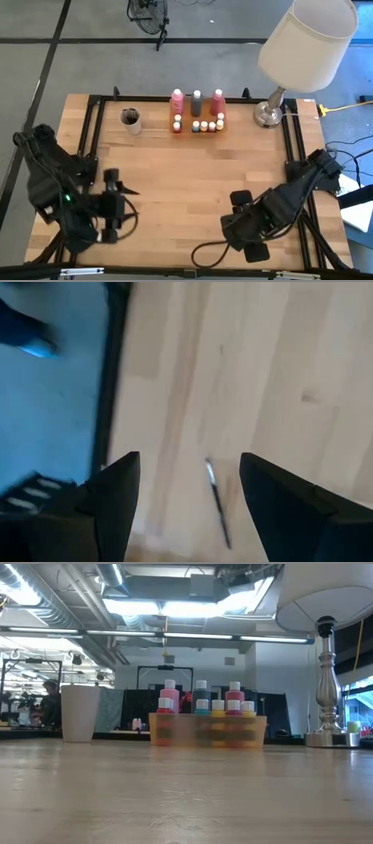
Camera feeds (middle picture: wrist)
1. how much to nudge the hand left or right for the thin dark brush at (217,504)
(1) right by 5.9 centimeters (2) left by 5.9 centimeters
1
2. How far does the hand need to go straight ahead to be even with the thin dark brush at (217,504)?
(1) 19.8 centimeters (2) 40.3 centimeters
1
